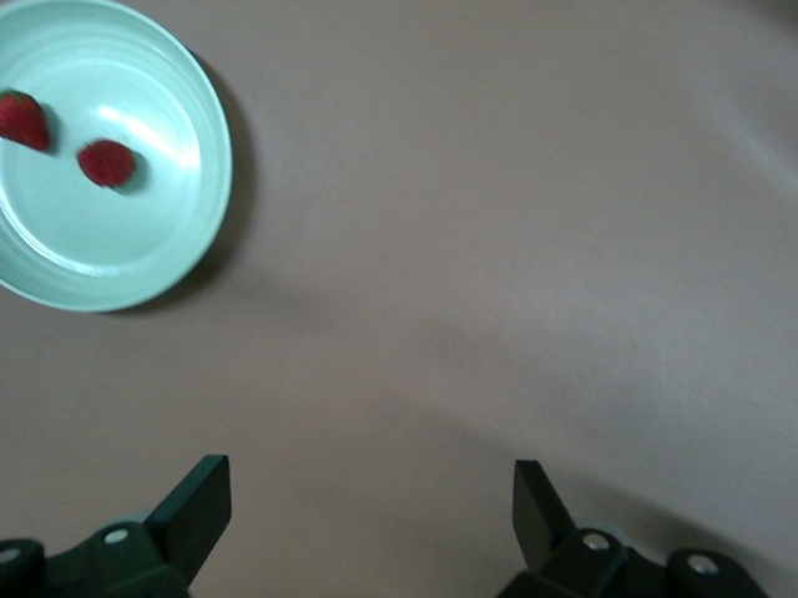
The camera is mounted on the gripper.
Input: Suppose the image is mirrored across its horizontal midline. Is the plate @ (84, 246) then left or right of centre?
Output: left
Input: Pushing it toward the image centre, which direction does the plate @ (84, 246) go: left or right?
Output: right
